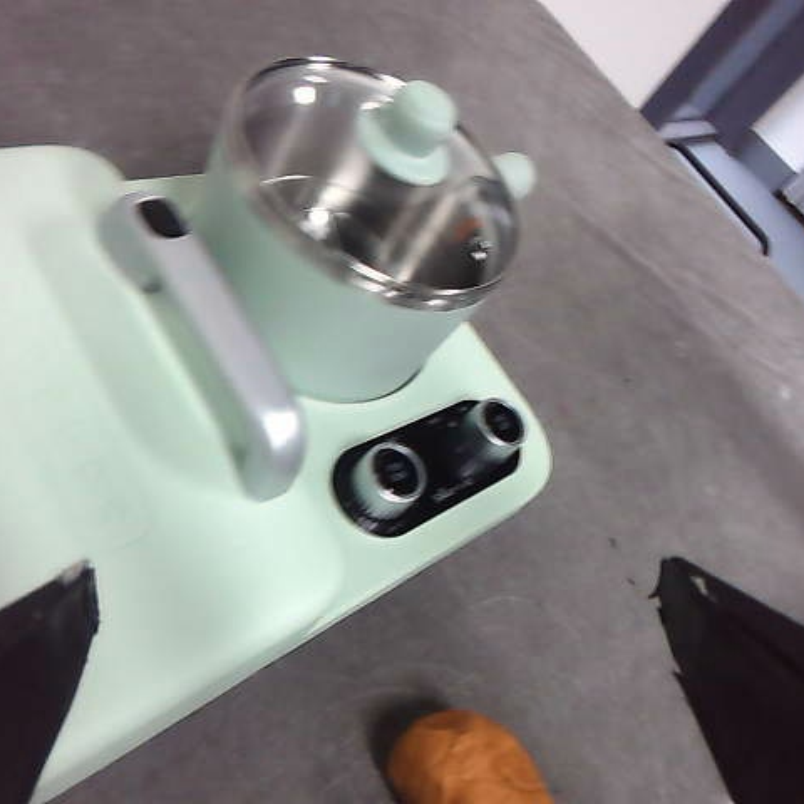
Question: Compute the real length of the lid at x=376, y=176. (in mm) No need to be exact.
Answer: 154

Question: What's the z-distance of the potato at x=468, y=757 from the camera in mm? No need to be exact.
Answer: 349

